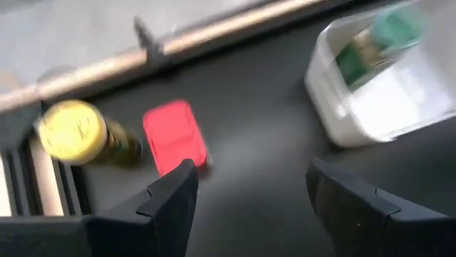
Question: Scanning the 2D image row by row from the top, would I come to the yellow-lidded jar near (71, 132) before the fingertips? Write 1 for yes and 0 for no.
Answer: 1

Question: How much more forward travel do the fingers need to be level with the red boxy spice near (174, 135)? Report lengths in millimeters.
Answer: ~109 mm

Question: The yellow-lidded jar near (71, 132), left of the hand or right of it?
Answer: left

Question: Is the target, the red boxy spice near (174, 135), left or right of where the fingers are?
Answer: left

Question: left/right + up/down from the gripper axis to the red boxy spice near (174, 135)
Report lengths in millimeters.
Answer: left by 63 mm, down by 24 mm

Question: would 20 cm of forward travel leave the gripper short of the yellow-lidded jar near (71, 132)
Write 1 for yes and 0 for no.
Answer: 0

